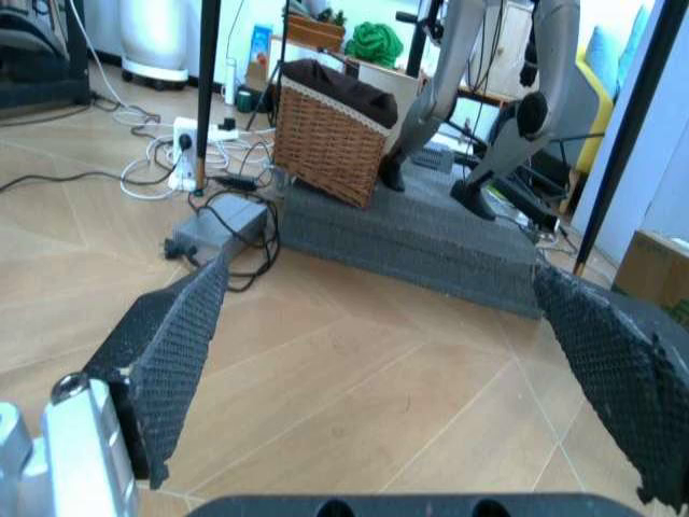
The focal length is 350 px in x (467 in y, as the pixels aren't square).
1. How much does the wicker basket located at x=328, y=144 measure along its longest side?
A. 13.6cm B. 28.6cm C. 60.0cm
B
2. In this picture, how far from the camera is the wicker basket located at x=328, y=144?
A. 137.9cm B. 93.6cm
B
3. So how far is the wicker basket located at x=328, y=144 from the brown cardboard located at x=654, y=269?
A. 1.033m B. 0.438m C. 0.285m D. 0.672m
A
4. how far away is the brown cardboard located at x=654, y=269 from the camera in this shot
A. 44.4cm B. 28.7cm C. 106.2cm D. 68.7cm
C
